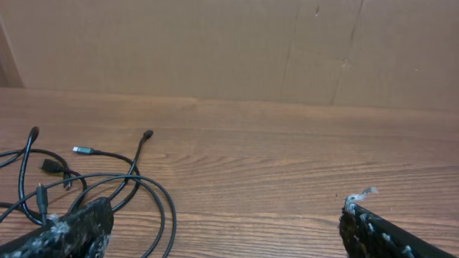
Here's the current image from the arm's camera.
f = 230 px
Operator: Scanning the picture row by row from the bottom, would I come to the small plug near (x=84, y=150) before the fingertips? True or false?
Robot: False
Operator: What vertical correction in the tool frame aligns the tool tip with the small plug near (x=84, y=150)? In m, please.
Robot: 0.125 m down
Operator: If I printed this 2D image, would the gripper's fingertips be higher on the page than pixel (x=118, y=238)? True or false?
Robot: True
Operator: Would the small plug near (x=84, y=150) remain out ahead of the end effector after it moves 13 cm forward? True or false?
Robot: True
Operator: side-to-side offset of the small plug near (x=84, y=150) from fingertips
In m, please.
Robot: 0.237 m to the left
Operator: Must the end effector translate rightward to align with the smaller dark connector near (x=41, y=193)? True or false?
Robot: False
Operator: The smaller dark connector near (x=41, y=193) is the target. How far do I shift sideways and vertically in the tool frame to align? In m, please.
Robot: 0.207 m to the left, 0.103 m down
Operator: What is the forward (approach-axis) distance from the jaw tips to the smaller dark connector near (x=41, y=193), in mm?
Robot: About 125 mm
